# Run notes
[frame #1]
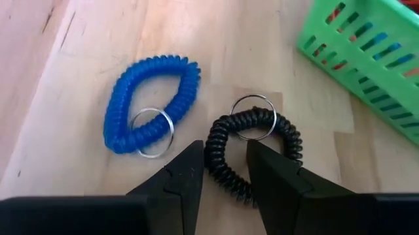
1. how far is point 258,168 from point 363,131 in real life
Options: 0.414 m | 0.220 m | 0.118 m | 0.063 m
0.063 m
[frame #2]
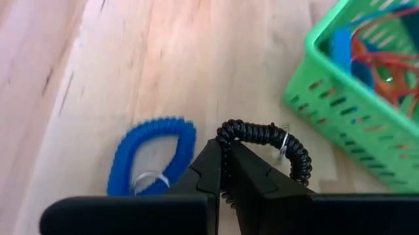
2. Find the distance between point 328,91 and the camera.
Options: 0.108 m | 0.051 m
0.108 m
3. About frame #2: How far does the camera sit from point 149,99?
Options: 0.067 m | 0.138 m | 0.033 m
0.138 m
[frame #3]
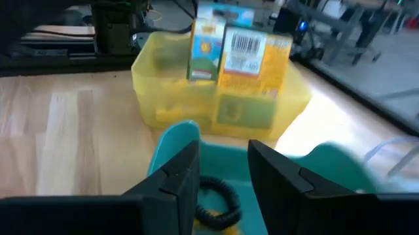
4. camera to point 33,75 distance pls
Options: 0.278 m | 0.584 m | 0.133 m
0.278 m
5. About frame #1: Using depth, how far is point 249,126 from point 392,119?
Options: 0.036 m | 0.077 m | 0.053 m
0.077 m
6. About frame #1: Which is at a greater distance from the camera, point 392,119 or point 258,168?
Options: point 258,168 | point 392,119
point 392,119
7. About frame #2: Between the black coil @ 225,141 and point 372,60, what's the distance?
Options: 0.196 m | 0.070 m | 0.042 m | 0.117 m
0.117 m
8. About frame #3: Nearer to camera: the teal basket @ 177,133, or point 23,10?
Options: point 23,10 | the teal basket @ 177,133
point 23,10
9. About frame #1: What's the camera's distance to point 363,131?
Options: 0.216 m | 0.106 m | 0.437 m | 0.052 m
0.106 m
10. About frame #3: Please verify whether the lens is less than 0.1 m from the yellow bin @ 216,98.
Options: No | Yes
No
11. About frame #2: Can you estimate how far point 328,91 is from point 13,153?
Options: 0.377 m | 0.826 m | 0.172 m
0.172 m
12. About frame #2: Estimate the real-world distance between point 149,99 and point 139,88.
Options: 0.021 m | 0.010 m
0.010 m
